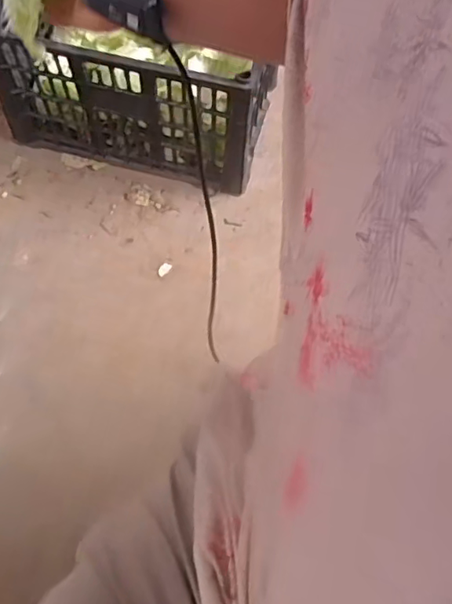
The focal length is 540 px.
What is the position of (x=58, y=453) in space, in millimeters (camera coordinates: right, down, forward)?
(-224, 189, 792)

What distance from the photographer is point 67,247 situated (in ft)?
3.137

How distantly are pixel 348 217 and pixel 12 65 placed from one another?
835mm

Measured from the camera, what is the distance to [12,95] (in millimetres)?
914

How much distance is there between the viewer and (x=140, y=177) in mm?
1007

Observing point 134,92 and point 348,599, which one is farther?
point 134,92

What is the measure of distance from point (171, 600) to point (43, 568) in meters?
0.449

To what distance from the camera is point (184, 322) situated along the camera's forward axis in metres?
0.900

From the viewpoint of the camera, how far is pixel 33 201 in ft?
3.233

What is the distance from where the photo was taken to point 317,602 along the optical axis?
8.58 inches

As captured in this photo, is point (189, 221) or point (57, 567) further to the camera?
point (189, 221)

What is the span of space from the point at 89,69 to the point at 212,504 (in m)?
0.713

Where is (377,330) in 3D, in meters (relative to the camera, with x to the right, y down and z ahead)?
(0.055, 0.007, 0.200)

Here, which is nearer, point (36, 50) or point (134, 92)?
point (36, 50)

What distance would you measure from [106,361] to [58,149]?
43.5cm

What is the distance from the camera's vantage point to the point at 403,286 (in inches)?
7.37

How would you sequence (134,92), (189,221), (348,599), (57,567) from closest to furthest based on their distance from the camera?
(348,599), (57,567), (134,92), (189,221)

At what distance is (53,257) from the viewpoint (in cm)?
94.7

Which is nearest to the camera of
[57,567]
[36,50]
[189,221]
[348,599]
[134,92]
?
[348,599]

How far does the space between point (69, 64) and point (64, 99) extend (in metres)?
0.106

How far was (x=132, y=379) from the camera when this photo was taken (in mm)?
847

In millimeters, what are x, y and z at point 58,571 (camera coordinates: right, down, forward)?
(-201, 311, 740)

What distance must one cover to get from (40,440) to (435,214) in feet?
2.414
